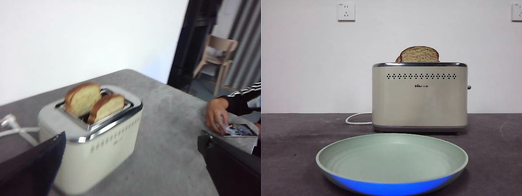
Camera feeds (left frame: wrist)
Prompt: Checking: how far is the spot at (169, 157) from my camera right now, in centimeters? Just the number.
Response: 63

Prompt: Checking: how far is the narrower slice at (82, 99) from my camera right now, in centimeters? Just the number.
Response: 48

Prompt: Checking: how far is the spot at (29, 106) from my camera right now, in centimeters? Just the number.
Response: 76

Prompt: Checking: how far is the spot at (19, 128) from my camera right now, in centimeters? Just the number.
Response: 65

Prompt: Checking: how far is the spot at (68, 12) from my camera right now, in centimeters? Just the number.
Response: 79

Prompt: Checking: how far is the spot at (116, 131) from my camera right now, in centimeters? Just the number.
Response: 45

